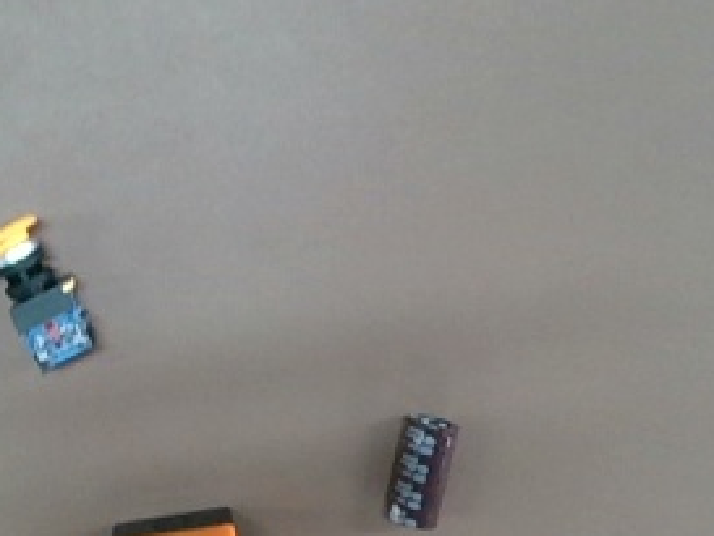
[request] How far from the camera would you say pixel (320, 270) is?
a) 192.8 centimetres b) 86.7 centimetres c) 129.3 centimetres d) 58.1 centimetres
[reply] d
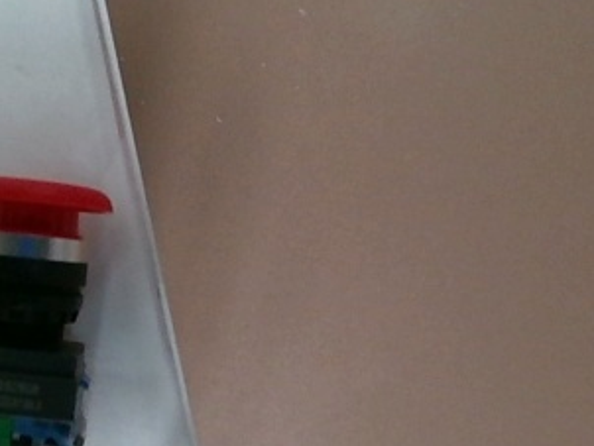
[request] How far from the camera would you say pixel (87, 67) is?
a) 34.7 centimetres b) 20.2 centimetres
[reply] b
